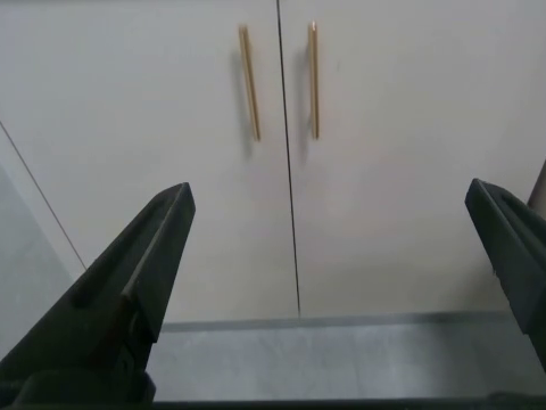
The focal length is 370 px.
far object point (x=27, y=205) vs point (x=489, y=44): point (x=27, y=205)
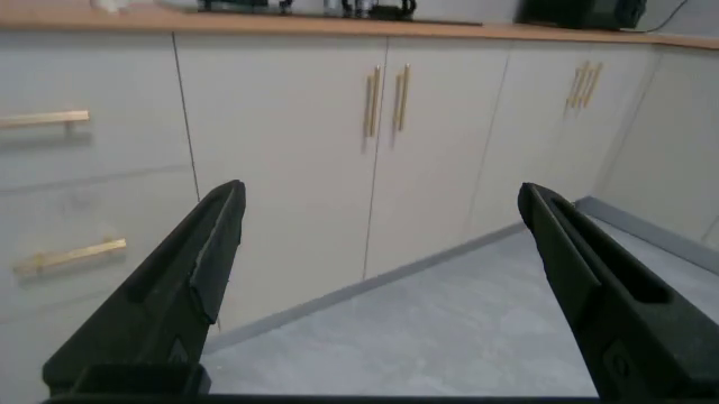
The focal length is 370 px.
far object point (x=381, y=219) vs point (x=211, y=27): point (x=381, y=219)
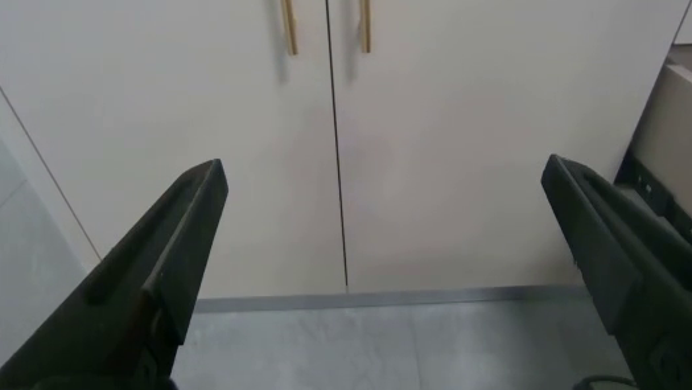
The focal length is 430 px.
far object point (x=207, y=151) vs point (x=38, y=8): point (x=207, y=151)
